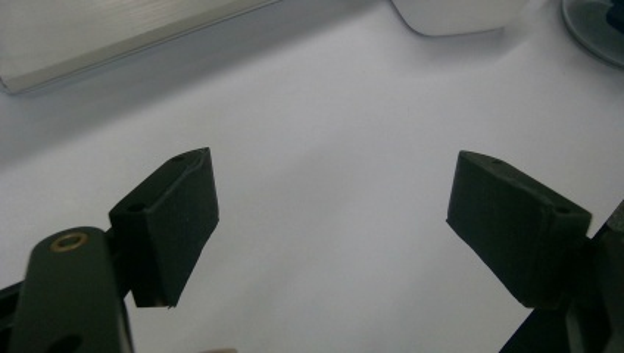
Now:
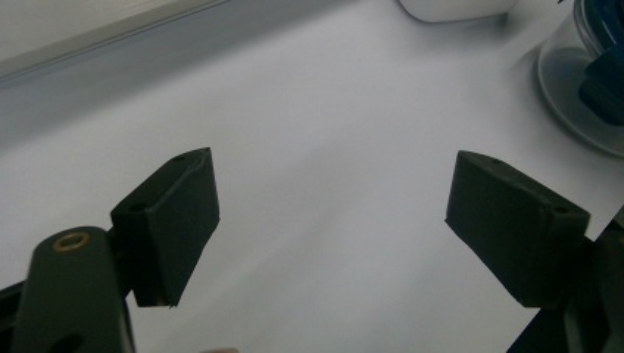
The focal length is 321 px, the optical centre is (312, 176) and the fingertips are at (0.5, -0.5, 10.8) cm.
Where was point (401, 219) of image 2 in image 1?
[403, 220]
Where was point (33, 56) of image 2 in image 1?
[59, 67]
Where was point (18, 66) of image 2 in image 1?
[45, 77]
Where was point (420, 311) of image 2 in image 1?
[421, 309]
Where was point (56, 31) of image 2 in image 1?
[81, 44]
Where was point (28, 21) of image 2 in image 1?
[56, 34]
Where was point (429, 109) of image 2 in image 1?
[431, 117]
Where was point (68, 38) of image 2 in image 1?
[92, 50]
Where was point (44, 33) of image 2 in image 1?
[70, 45]
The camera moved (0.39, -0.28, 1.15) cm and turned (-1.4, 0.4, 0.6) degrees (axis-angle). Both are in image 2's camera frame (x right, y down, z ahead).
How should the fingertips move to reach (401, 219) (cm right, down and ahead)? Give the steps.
Match in image 1: (403, 220)
Lens distortion: small
Without the rotation = (403, 220) rotated by (1.4, -0.4, -0.6) degrees = (401, 211)
Shift in y = 211 - 219 = -8 px, too small to triangulate
Depth by eye ≈ 19.6 cm
Right of the camera = (x - centre x) * depth / focal length = (401 - 312) * 19.6 / 321 = 5.4 cm
Down from the camera = (y - centre y) * depth / focal length = (219 - 176) * 19.6 / 321 = 2.6 cm
Offset = (right, down, depth) - fingertips = (5.4, 2.6, 19.6) - (0.5, -0.5, 10.8) = (4.9, 3.1, 8.8) cm
Would the fingertips close on that exact spot? no
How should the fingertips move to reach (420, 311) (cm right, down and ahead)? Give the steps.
Match in image 1: (421, 309)
Lens distortion: small
Without the rotation = (421, 309) rotated by (1.4, -0.4, -0.6) degrees = (419, 298)
Shift in y = 298 - 311 = -13 px
Pixels from centre = 298 - 176 = 122 px
Depth = (focal length * move down - pixels from centre * move ahead) / shift = (321 * (-0.28) - 122 * 1.15) / (-13) = (-89.88 - 140.3) / (-13) = -230.18 / (-13) = 17.7 cm
Right of the camera = (x - centre x) * depth / focal length = (420 - 312) * 17.7 / 321 = 6.0 cm
Down from the camera = (y - centre y) * depth / focal length = (311 - 176) * 17.7 / 321 = 7.4 cm
Offset = (right, down, depth) - fingertips = (6.0, 7.4, 17.7) - (0.5, -0.5, 10.8) = (5.5, 7.9, 6.9) cm
Would the fingertips close on that exact spot? no
